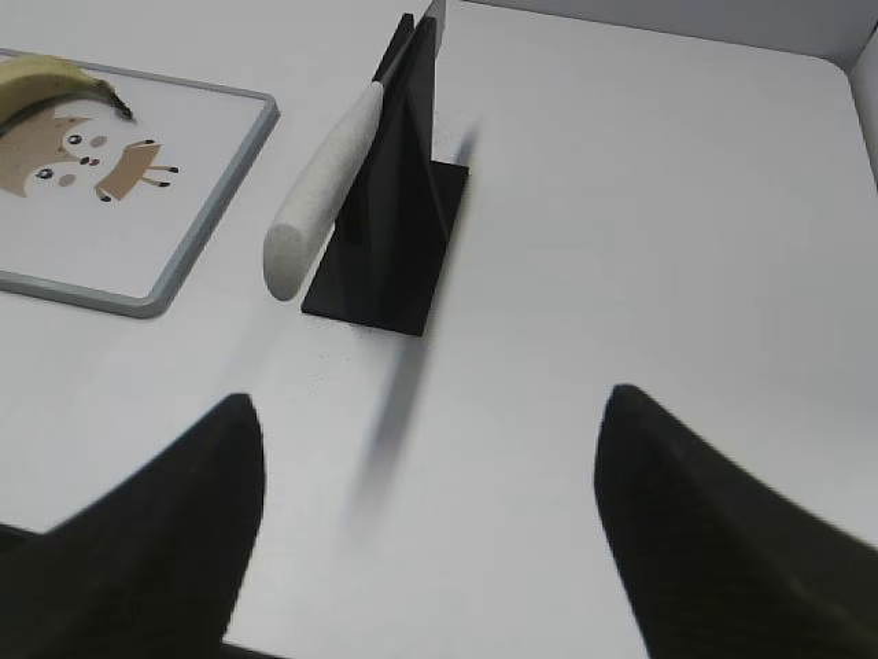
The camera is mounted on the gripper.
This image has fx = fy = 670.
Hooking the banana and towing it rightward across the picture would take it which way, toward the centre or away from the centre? toward the centre
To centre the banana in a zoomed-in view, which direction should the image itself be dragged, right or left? right
